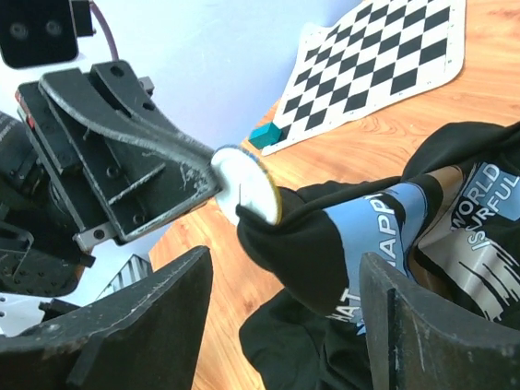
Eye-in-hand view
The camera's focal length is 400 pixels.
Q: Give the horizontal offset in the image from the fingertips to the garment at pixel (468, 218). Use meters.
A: Probably 0.138 meters right.
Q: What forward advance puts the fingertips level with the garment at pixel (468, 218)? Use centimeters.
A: Looks like 11.1 centimeters.
